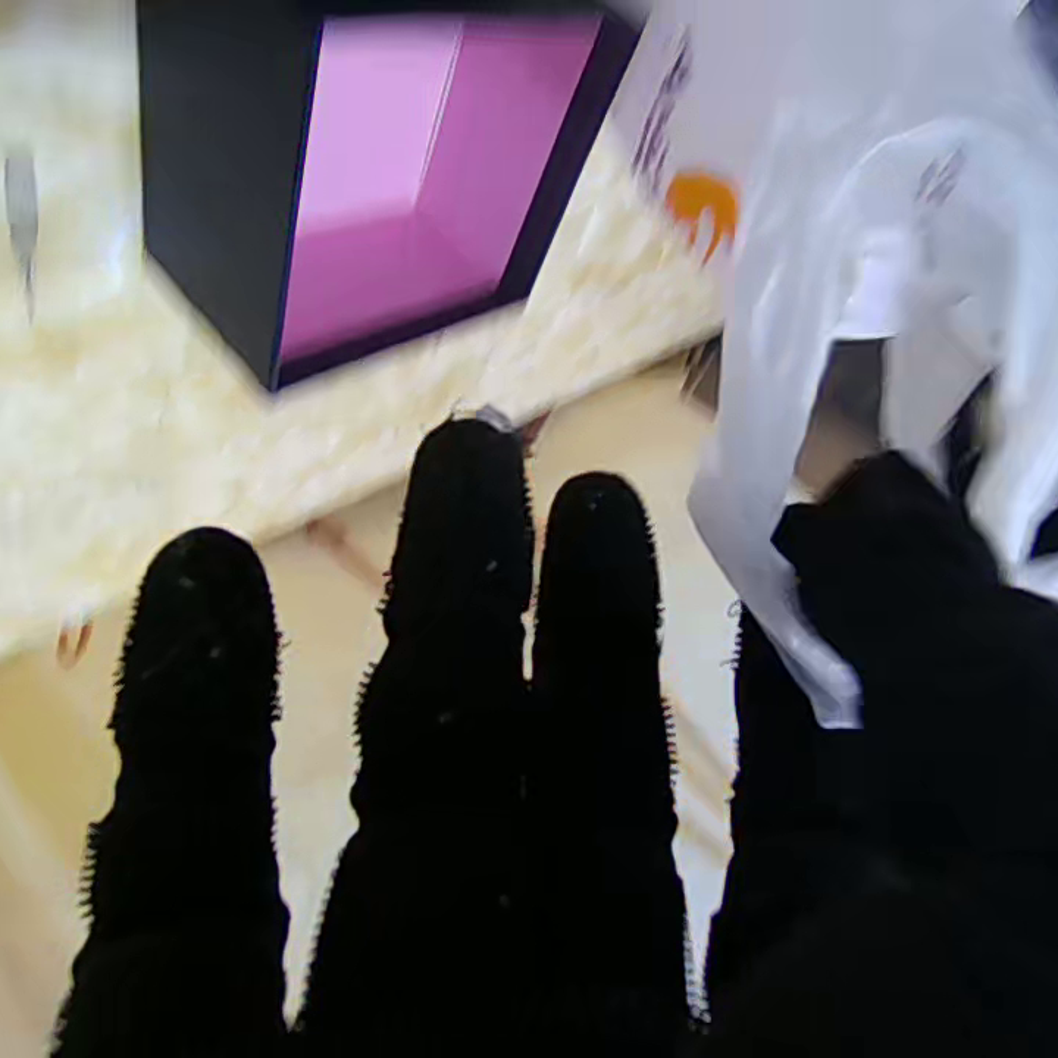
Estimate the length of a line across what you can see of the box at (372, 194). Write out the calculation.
Physical size ≈ 14.4 cm
Opposite edges: (144, 194), (570, 194)
Apparent size = 570 - 144 = 426 px
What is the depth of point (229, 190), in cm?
22.6
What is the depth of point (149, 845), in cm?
8.5
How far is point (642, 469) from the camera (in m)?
0.715
